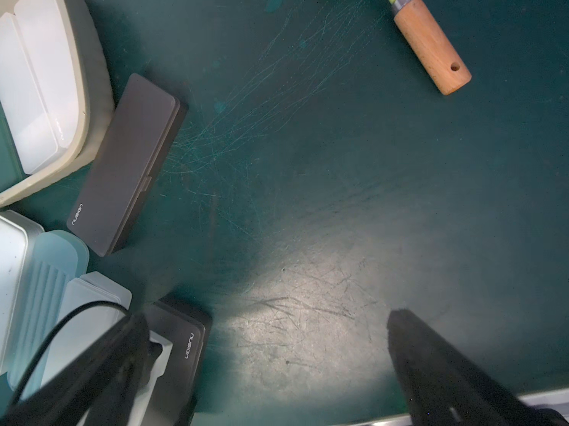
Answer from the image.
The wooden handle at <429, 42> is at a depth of 9 inches.
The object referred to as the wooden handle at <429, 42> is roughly 3 inches long.
